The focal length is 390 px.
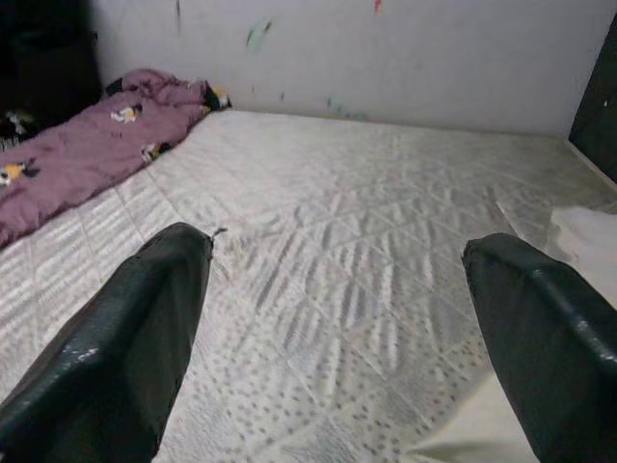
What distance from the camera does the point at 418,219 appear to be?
0.867 m

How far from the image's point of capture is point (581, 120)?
122.4cm

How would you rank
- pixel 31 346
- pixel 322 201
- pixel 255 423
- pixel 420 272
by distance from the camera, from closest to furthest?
pixel 255 423 < pixel 31 346 < pixel 420 272 < pixel 322 201

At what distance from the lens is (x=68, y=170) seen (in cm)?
100.9

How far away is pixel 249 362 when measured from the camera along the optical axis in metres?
0.538

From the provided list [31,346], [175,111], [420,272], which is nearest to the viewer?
[31,346]

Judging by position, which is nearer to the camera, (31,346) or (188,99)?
(31,346)

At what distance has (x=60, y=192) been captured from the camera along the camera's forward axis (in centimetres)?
90.7

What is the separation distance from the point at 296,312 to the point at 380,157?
67.5cm

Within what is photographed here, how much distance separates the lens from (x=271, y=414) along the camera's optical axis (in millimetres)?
474

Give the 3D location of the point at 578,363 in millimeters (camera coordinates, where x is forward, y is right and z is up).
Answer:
(62, 43, -21)

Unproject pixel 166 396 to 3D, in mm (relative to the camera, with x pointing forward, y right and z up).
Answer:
(75, -27, -32)

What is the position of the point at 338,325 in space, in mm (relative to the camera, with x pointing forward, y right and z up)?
(597, 48, -146)

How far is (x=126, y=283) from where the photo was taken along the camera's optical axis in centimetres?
6.8

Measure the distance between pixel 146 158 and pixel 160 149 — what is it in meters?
0.075

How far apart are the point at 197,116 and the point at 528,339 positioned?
1.452 m

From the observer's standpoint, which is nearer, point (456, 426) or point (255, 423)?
point (456, 426)

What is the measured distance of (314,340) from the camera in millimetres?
571

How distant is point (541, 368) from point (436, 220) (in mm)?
830

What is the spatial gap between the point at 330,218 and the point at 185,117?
0.767 meters

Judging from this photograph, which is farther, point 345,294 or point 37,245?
point 37,245

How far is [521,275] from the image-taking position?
0.076 m

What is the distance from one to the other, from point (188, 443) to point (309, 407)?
0.145 meters
